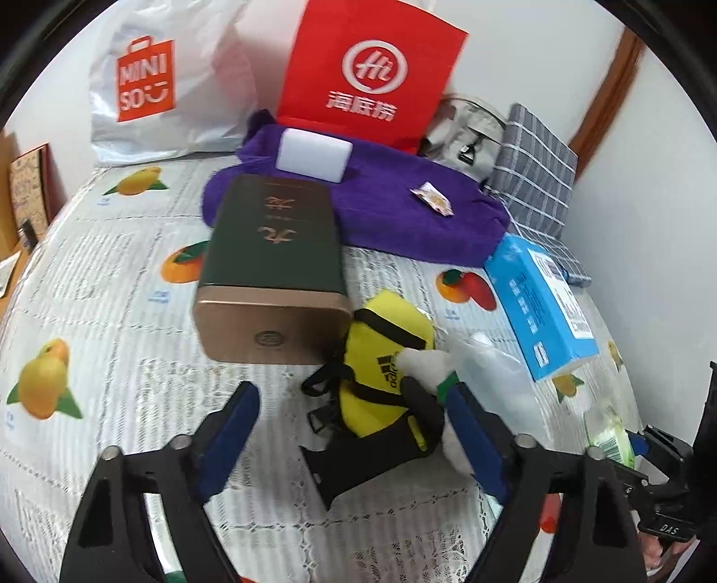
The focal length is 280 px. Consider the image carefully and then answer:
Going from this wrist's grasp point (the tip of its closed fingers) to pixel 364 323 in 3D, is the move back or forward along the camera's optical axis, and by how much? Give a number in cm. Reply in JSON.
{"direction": "forward", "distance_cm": 4.5}

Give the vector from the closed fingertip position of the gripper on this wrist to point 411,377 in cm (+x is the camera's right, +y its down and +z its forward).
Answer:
(3.2, 0.2, 1.9)

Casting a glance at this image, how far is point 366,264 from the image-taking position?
24.7 centimetres

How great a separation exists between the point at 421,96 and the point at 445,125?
0.300ft

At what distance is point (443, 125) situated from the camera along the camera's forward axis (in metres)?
0.377

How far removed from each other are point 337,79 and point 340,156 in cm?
13.1

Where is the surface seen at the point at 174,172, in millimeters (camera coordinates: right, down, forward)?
(-216, -167, 248)

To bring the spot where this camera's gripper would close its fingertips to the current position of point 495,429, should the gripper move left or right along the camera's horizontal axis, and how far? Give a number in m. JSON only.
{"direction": "right", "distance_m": 0.045}

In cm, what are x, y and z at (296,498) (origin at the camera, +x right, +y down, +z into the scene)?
(-3.2, 10.3, 12.4)

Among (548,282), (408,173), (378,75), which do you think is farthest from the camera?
(408,173)

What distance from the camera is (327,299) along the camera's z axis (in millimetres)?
131

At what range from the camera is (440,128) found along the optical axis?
379 millimetres

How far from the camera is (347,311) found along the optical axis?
13.5 cm

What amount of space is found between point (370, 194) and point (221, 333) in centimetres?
26.2

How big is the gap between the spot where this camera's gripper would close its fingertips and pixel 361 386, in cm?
2.2

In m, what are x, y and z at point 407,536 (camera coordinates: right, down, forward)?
(0.032, 0.136, 0.124)

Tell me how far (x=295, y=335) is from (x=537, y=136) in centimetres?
50.8

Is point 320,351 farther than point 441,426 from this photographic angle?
Yes

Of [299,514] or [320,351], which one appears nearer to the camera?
[299,514]

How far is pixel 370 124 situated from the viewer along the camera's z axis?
33.7 cm

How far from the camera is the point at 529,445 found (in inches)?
2.52

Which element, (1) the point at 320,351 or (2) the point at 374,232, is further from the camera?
(2) the point at 374,232

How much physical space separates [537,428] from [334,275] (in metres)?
0.169

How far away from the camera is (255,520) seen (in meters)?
0.109

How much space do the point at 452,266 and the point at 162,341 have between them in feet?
0.931

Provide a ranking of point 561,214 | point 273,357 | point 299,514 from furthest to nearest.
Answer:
point 561,214 > point 273,357 > point 299,514

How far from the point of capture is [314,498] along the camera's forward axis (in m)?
0.127
